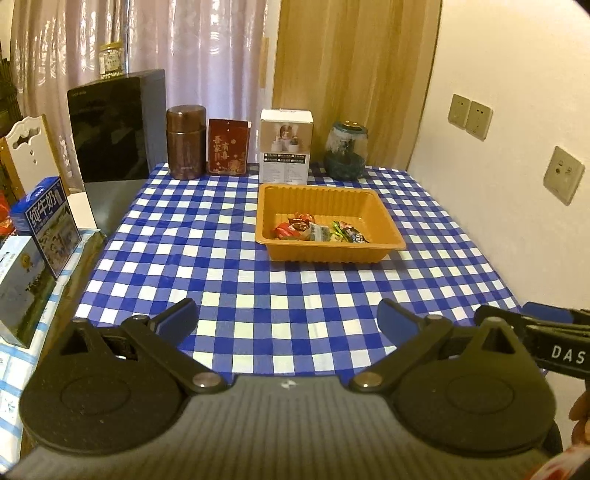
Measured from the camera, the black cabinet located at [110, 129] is 772 mm away.
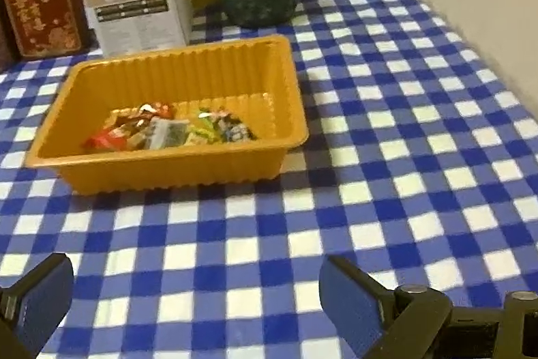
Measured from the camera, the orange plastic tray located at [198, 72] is 634 mm away.
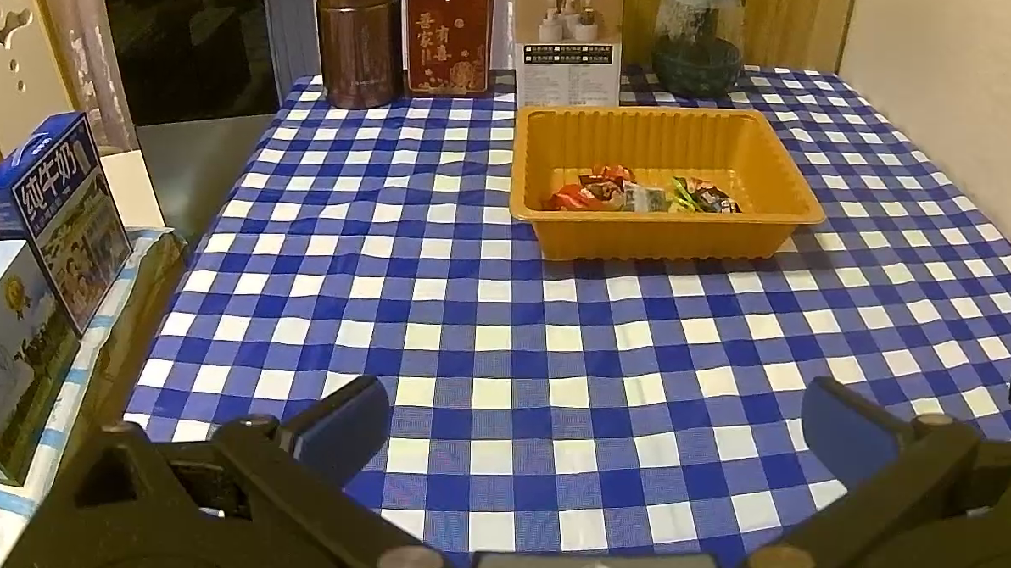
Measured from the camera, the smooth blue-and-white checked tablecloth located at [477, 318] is 505 mm away.
